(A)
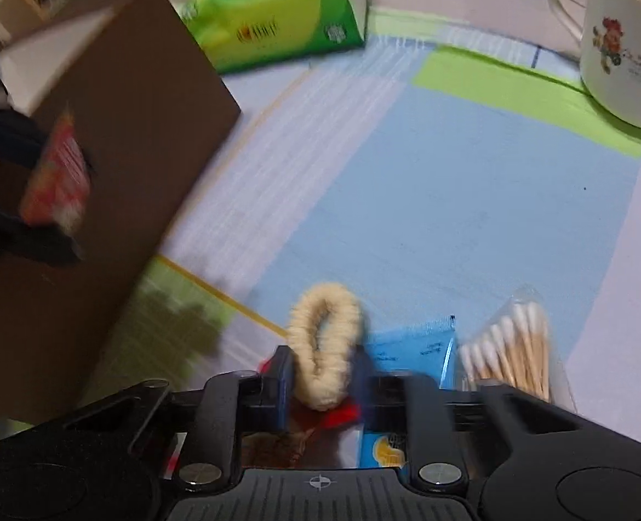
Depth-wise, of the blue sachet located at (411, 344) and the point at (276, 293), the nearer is the blue sachet located at (411, 344).
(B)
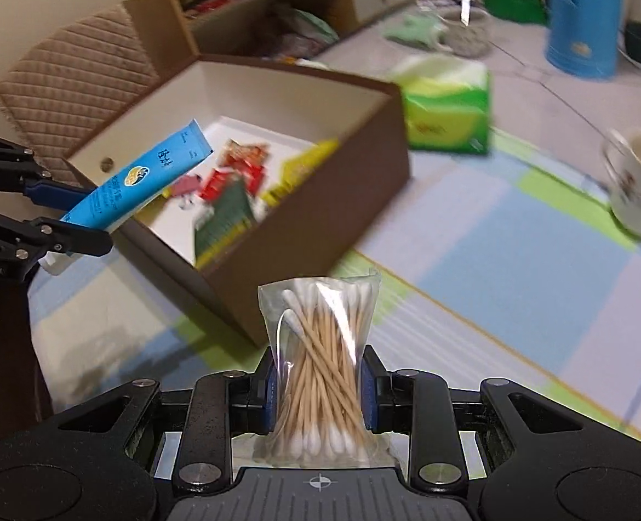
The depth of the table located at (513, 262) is 0.353 metres.
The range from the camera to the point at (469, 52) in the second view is 0.592 metres.
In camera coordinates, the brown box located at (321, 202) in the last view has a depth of 0.328 metres.
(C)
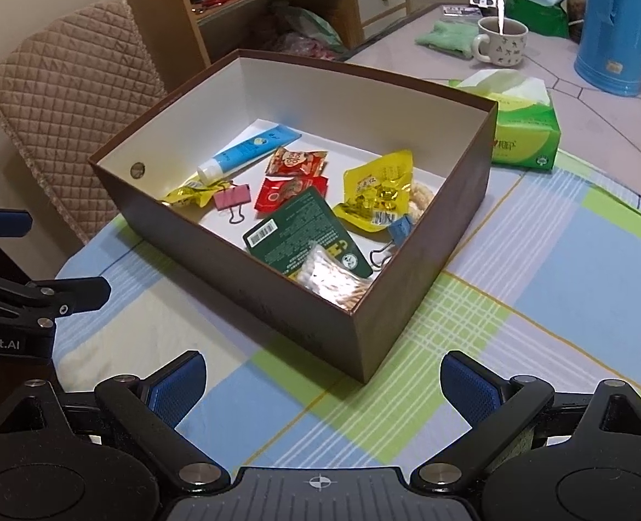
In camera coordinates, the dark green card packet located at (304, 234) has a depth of 0.387 metres.
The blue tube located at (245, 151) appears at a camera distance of 0.499 metres.
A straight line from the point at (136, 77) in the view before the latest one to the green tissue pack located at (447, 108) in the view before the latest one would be 0.956 metres long.
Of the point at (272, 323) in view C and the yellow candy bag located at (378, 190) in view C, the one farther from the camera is the yellow candy bag located at (378, 190) in view C.
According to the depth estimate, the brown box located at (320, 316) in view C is 0.256 metres from the camera.
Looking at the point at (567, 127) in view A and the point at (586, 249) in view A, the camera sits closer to the point at (586, 249) in view A.
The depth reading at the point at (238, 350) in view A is 0.197 metres.
